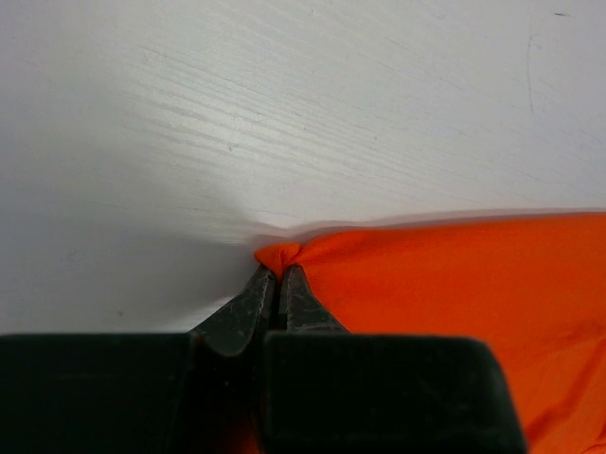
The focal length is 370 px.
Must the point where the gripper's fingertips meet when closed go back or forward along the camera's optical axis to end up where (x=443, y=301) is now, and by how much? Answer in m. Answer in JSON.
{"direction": "forward", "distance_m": 0.054}

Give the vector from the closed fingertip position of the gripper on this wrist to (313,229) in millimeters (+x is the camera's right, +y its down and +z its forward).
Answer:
(13, -17, 6)

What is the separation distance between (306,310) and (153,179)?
66 mm

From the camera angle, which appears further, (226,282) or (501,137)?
(501,137)

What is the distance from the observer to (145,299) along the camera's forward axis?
0.131 m

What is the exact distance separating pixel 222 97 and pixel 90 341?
0.104 m

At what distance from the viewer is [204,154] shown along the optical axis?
0.125m

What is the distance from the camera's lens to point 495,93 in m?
0.181

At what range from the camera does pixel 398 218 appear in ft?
0.579

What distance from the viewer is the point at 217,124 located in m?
0.124

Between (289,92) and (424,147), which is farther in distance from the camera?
(424,147)

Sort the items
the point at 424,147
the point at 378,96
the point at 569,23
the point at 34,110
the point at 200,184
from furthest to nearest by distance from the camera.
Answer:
1. the point at 569,23
2. the point at 424,147
3. the point at 378,96
4. the point at 200,184
5. the point at 34,110

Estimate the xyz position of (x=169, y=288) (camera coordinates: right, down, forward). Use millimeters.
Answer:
(-46, 21, 134)

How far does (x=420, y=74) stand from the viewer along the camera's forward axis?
15.7 cm

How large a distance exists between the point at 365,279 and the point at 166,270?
0.288ft

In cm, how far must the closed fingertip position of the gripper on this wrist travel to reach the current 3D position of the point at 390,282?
6.0

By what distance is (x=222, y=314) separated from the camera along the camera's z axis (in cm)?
9.2

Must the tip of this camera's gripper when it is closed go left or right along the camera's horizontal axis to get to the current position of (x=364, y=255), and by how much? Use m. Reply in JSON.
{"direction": "right", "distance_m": 0.036}

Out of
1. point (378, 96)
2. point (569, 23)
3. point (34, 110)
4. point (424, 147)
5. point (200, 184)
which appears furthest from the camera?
point (569, 23)

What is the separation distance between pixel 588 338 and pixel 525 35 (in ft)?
0.802

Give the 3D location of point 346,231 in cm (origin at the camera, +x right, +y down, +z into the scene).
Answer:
(2.2, 0.0, 16.0)

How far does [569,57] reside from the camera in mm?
199

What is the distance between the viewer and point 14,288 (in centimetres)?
11.1

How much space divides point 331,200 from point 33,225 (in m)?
0.104

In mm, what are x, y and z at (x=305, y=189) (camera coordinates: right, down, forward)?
(4, -16, 148)

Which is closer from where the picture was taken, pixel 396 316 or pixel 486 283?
pixel 396 316

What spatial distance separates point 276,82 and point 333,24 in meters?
0.030
